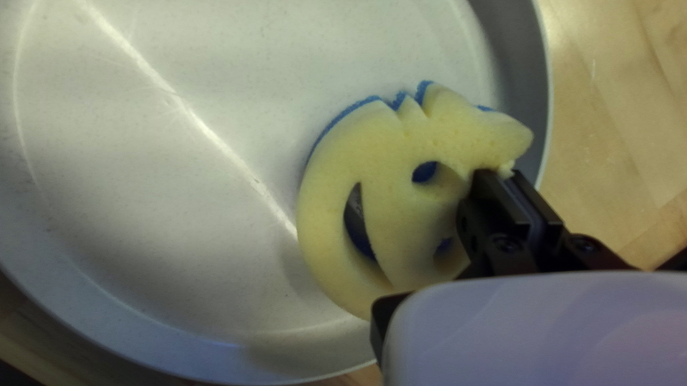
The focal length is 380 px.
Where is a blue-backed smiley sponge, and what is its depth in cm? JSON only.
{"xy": [435, 133], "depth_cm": 14.7}
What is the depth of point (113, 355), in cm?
20.7
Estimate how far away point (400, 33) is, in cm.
17.3
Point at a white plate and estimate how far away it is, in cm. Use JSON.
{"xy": [173, 97], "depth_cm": 16.7}
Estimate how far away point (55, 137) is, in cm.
16.5
